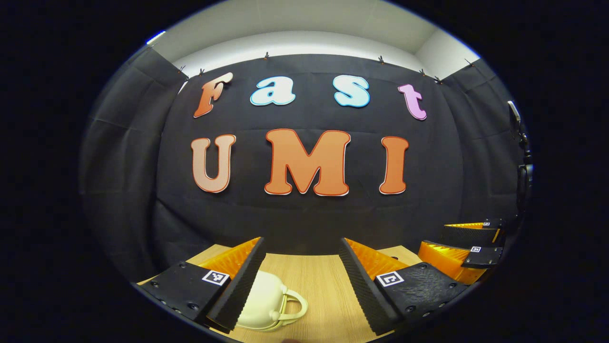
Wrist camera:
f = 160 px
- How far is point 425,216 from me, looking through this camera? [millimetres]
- 585 mm
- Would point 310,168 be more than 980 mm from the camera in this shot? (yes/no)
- No
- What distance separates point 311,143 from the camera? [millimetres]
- 587 mm
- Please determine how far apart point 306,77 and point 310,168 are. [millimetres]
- 498 mm
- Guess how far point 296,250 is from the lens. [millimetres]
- 631 mm
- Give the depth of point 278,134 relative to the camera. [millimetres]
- 588 mm
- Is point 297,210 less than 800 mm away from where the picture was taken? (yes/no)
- Yes
